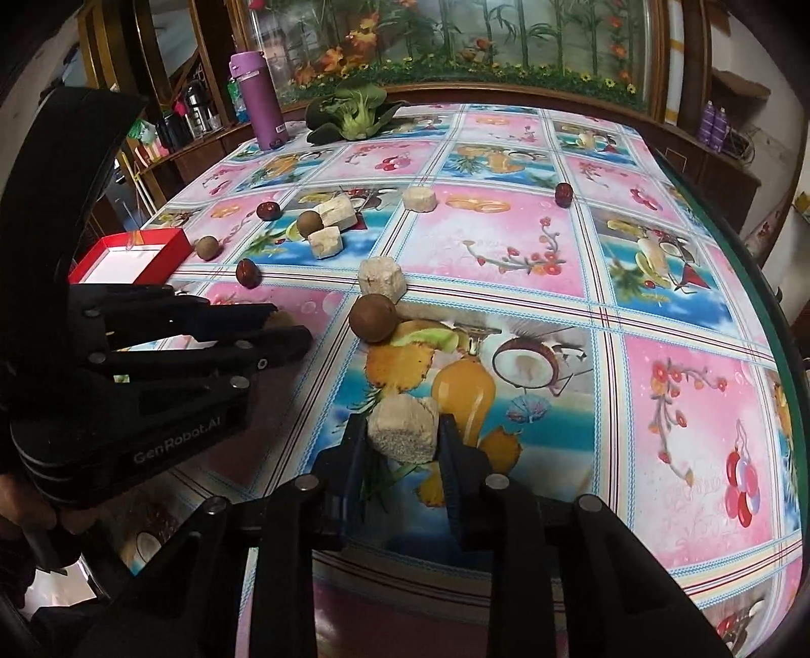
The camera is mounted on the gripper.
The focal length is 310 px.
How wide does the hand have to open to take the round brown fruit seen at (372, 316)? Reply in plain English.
Just about 0.024 metres.

